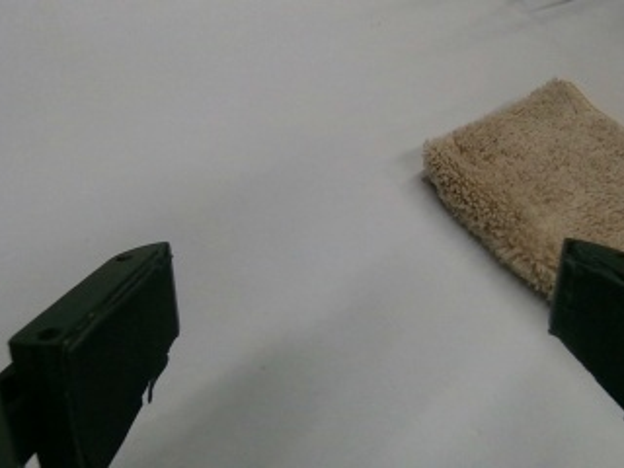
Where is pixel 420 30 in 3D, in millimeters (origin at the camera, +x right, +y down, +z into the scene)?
(78, -146, 300)

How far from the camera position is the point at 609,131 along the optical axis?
214mm

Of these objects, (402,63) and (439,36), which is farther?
(439,36)

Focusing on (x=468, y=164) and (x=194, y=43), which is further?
(x=194, y=43)

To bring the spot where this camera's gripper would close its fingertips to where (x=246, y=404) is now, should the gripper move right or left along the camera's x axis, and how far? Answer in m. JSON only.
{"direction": "left", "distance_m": 0.032}

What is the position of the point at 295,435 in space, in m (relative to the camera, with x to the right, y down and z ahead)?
(-0.005, 0.058, 0.122)

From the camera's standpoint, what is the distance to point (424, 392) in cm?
13.5

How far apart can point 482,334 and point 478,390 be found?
2.2 centimetres

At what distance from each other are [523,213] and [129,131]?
17.6 cm

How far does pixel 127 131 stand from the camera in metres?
0.19

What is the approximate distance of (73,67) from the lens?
219 millimetres

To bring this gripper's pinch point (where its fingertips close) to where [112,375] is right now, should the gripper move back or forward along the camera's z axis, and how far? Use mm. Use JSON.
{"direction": "back", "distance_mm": 43}

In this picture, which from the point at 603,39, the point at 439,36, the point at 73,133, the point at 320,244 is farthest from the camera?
the point at 603,39

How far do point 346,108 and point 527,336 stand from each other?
14.3 centimetres

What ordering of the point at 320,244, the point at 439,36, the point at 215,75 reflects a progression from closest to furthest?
the point at 320,244 → the point at 215,75 → the point at 439,36

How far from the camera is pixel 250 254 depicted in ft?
0.53

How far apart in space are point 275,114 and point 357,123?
0.04m

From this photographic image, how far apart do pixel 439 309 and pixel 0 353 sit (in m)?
0.14

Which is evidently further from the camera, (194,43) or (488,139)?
(194,43)

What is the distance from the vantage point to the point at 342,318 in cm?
14.8

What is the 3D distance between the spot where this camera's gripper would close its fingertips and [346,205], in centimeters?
7.3

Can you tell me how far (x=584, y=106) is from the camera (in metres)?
0.23

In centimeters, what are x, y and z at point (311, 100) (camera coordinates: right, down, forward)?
(0.0, -7.2, 22.8)

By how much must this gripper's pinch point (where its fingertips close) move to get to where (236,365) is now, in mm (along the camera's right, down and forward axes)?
(-36, 35, 21)

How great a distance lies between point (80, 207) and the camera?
0.16 meters

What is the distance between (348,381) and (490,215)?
92 mm

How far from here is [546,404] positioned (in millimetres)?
137
